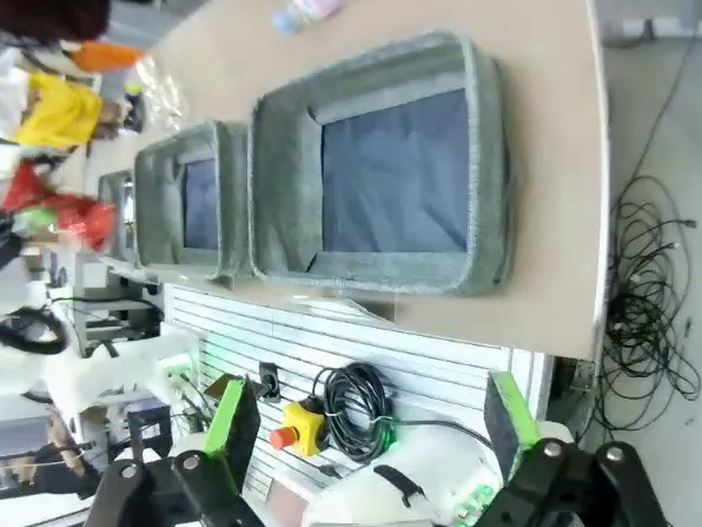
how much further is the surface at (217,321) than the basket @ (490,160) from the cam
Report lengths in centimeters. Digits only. 66.5
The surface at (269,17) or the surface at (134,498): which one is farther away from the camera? surface at (269,17)
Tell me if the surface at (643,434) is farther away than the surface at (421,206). Yes.
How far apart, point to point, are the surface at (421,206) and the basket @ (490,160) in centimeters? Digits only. 12.1
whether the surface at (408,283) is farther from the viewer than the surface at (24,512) No.
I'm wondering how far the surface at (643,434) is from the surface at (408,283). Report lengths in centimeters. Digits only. 99.9
